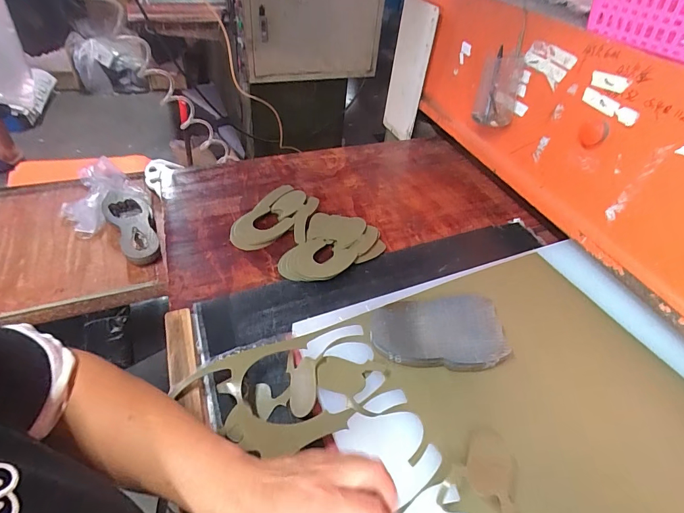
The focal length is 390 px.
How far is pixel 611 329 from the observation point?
58.0 centimetres

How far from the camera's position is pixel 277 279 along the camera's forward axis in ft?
2.090

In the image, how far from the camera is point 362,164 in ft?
3.026

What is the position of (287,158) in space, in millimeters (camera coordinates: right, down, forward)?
(-127, -230, 914)

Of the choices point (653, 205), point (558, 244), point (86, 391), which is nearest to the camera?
point (86, 391)

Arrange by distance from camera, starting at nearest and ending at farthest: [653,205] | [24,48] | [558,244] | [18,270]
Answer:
[653,205] < [558,244] < [24,48] < [18,270]

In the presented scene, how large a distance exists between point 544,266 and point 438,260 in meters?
0.171

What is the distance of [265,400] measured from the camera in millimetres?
481

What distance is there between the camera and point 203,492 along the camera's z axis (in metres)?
0.273

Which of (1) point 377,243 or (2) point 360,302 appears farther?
(1) point 377,243

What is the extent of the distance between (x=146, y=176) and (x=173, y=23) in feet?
3.642

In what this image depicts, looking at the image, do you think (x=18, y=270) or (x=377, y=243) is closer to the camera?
(x=377, y=243)

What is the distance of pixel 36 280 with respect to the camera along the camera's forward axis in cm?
85.3

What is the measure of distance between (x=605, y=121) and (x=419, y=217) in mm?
336

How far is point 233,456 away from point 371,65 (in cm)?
187.9

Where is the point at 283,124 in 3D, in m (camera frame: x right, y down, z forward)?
(-0.303, -0.687, 2.032)

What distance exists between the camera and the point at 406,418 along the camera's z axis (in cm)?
44.8

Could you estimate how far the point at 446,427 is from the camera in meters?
0.442

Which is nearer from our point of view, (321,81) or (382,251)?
(382,251)

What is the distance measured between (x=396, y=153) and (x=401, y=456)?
0.713 metres

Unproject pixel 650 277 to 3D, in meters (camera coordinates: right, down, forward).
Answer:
(0.434, 0.029, 0.548)

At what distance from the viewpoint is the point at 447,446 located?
1.408 feet

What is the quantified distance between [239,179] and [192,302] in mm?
345
